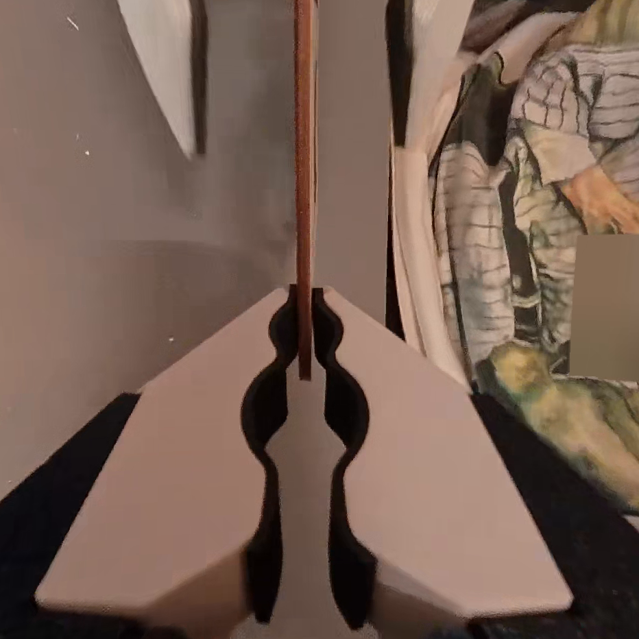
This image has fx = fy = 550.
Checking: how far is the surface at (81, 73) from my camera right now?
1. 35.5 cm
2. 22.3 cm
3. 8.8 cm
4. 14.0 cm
2.
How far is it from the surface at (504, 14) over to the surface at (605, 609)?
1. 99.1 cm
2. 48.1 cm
2.
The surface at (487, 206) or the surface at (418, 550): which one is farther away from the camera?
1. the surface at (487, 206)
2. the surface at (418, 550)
1.
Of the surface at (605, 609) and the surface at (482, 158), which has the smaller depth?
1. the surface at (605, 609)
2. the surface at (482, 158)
1.
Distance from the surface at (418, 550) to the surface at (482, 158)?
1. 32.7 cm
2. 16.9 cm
1.
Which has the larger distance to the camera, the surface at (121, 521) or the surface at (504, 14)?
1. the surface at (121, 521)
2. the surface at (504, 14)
2.
